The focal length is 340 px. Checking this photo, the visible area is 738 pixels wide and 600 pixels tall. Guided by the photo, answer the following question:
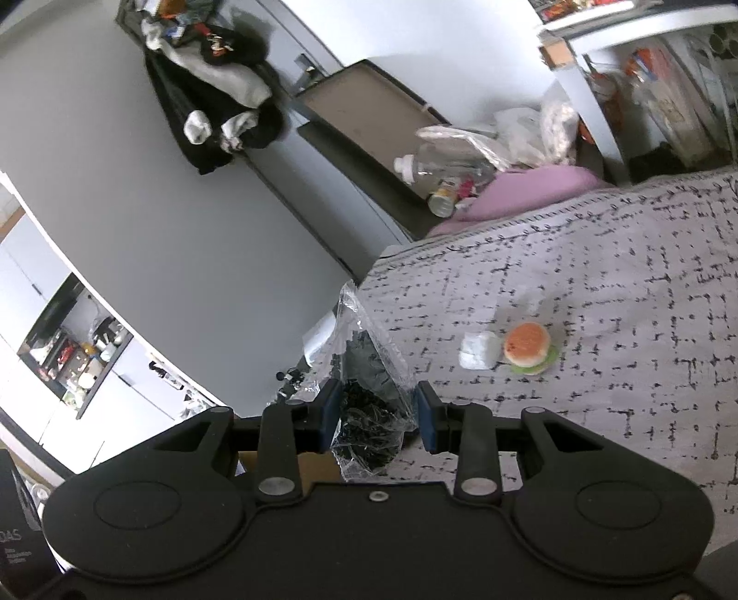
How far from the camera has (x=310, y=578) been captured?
1.40 inches

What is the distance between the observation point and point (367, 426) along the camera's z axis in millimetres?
133

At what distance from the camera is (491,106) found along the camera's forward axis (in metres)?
0.831

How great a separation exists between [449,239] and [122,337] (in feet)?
8.104

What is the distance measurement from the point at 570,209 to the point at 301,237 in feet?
4.652

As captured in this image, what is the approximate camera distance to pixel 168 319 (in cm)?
121.2

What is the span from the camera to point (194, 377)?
1264 mm

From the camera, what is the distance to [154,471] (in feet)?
0.171

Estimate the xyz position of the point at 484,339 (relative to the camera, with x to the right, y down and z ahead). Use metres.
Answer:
(0.114, 0.039, 0.358)

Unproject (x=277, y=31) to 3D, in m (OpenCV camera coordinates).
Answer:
(-0.345, -0.930, 0.868)

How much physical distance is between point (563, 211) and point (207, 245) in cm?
136.1

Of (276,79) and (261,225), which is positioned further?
(261,225)

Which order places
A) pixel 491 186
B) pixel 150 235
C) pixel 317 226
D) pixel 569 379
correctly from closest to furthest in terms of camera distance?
pixel 569 379 < pixel 491 186 < pixel 150 235 < pixel 317 226

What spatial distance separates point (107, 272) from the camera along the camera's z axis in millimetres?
1040

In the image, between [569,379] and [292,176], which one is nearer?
[569,379]

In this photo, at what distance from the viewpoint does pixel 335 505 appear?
0.171 feet

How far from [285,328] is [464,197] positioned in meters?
1.089

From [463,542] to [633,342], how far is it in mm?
300

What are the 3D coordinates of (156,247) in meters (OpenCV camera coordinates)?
(-0.911, -0.231, 1.184)

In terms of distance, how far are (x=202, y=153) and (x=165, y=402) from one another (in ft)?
6.083

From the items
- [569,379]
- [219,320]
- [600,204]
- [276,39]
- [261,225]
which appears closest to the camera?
[569,379]

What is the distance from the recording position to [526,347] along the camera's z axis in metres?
0.313
